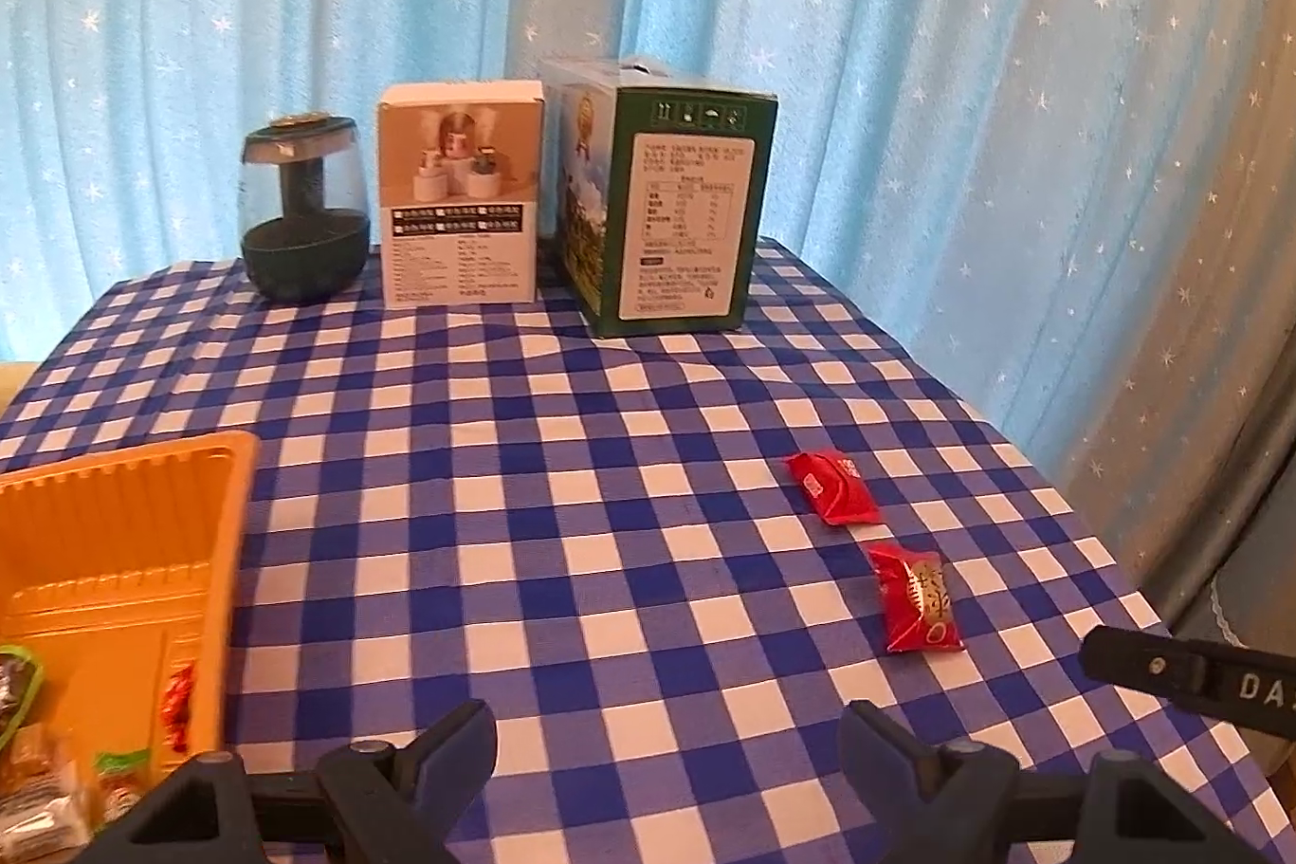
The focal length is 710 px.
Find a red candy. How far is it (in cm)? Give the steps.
Location: (832, 485)
Endpoints: (814, 454), (854, 523)
Apparent span = √((854 - 814)² + (523 - 454)²) = 80 px
Physical span ≈ 4.9 cm
Distance from the camera = focal length · physical span / apparent span = 710 · 4.9 / 80 = 43.5 cm
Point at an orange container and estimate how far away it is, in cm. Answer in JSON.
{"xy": [100, 561], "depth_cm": 30.7}
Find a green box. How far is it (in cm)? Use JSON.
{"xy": [659, 173], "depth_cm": 47.2}
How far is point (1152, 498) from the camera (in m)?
1.094
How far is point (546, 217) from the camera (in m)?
0.687
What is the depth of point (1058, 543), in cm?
44.0
